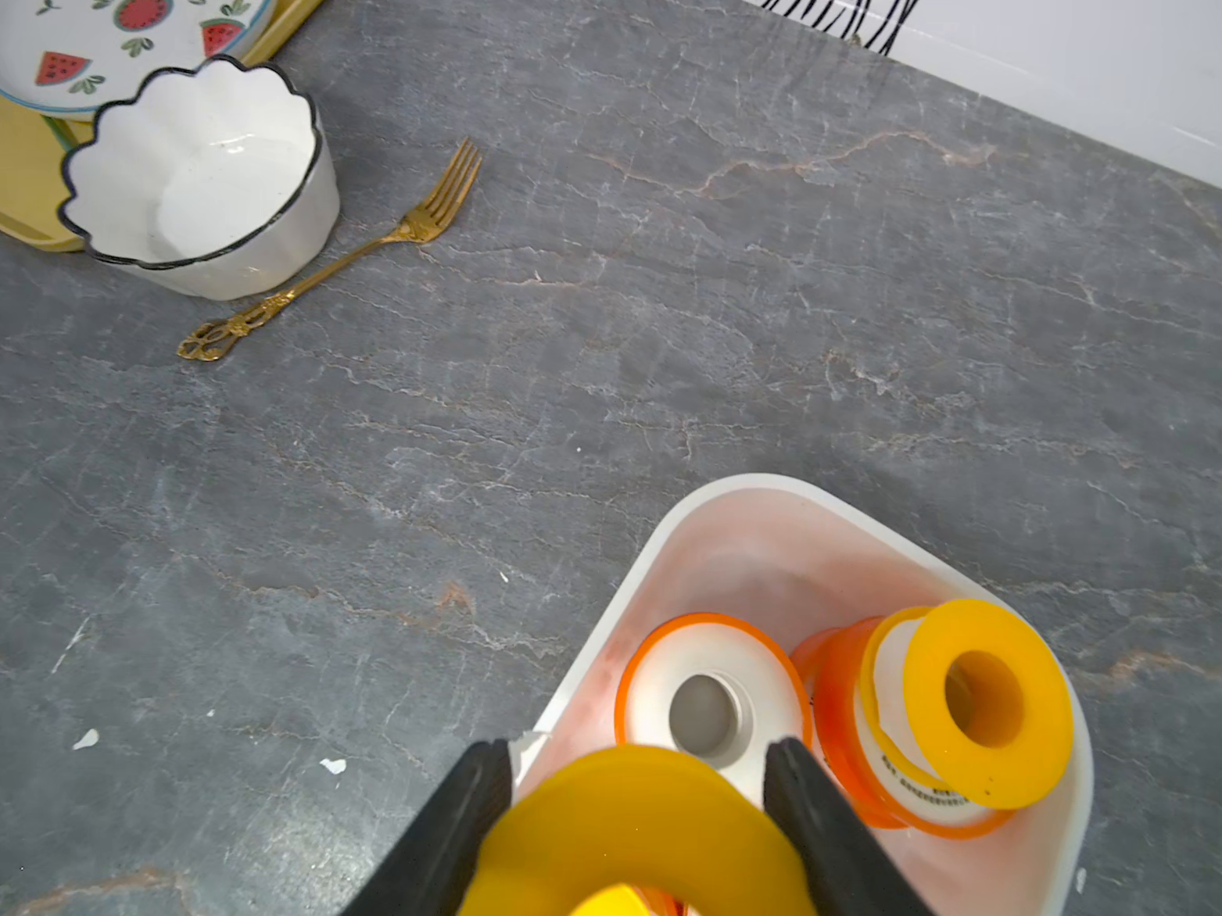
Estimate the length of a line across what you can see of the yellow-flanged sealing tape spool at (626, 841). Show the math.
Actual size ≈ 4.4 cm
Endpoints: (485, 841), (788, 841)
Size in pixels = 788 − 485 = 303 px
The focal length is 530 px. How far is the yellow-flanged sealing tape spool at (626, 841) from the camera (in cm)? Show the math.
Distance from the camera = focal length × actual size ÷ size in pixels = 530 × 4.4 ÷ 303 = 7.7 cm
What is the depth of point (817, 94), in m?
0.354
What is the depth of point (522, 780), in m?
0.173
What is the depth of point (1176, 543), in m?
0.258
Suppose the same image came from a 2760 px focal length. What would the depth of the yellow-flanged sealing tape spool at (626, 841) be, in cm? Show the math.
Distance from the camera = focal length × actual size ÷ size in pixels = 2760 × 4.4 ÷ 303 = 40.1 cm
